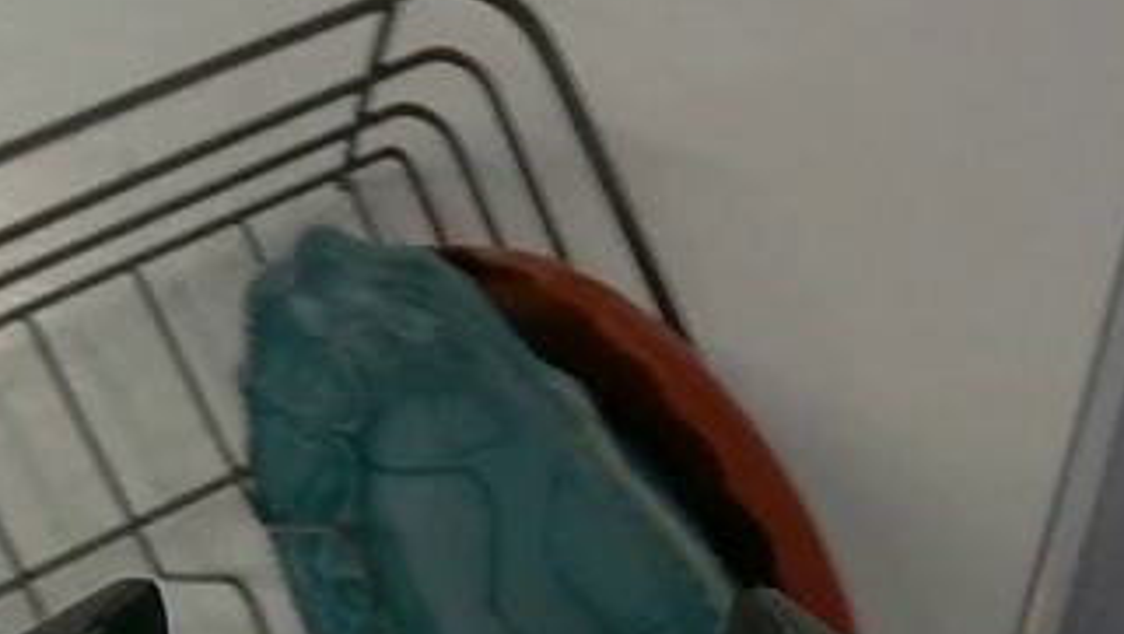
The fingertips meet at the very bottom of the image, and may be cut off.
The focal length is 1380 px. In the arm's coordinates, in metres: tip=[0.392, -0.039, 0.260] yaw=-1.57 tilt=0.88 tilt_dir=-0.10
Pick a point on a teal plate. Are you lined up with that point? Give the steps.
Teal plate: at (512, 607)
Going straight down, the gripper lands at: (375, 519)
Offset right in the image ~ 0.033 m
Offset up in the image ~ -0.021 m
Image right, in the arm's axes = (cos(yaw), sin(yaw)) = (cos(-1.57), sin(-1.57)) = (0.001, -1.000)
Image up, in the arm's axes = (-sin(yaw), cos(yaw)) = (1.000, 0.001)
Move = offset right * image right + offset up * image up = 0.033 * (0.001, -1.000) + (-0.021) * (1.000, 0.001) = (-0.021, -0.033) m
New position = tip + move = (0.392, -0.039) + (-0.021, -0.033) = (0.371, -0.072) m
Length of the move = sqrt((-0.021)**2 + (-0.033)**2) = 0.039 m
Lined up (within 0.02 m)? 0.039 >= 0.02, so no
